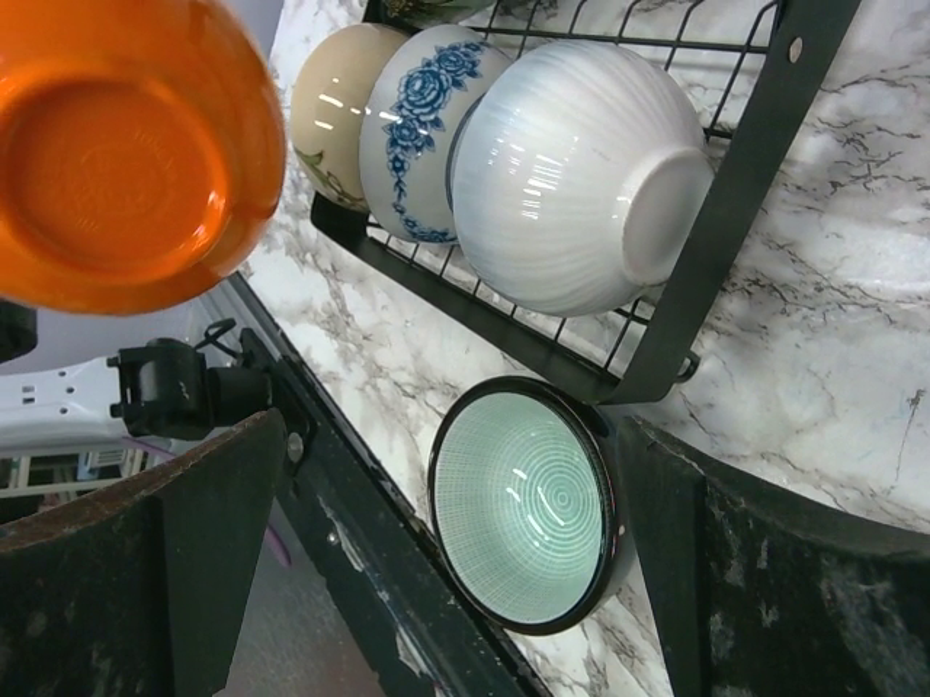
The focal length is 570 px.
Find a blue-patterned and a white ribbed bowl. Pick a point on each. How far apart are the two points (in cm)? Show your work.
Blue-patterned: at (425, 90), depth ~ 26.7 cm
White ribbed bowl: at (583, 177), depth ~ 20.3 cm
Gap across the image ~ 8.7 cm
Depth gap = 26.7 - 20.3 = 6.4 cm
Straight-line distance = sqrt(gap across the image**2 + depth gap**2) = sqrt(8.7**2 + 6.4**2) = 10.8 cm
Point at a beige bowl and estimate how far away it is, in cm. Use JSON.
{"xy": [337, 79], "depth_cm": 31.9}
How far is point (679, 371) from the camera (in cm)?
26.5
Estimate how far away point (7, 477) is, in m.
2.091
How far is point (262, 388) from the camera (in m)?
0.587
